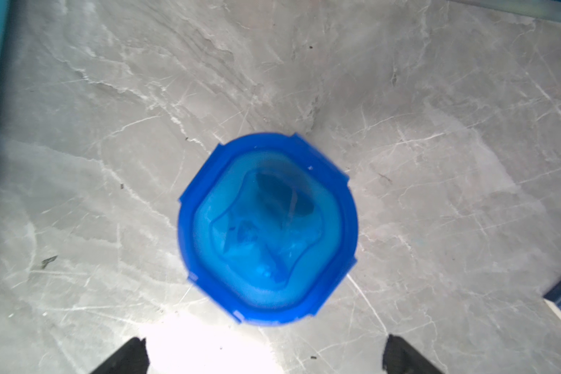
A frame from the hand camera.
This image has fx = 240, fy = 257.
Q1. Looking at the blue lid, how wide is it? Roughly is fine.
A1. 3 in.

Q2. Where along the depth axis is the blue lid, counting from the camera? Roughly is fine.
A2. 4 in.

